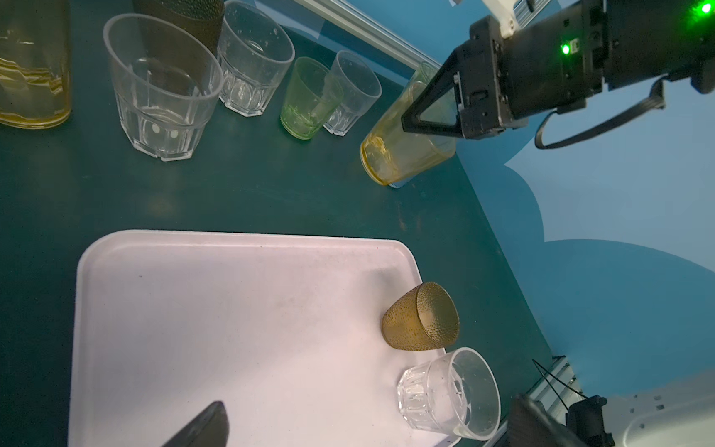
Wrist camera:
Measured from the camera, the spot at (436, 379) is 0.282 meters away.
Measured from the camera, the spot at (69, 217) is 0.233 meters away.
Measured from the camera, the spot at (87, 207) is 0.244 meters away.
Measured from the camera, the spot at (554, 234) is 0.642 meters away.
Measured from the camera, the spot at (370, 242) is 0.411 meters away.
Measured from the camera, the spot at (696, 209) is 0.483 meters away.
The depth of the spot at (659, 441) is 0.262 meters.
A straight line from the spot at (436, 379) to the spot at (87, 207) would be 0.354 meters long.
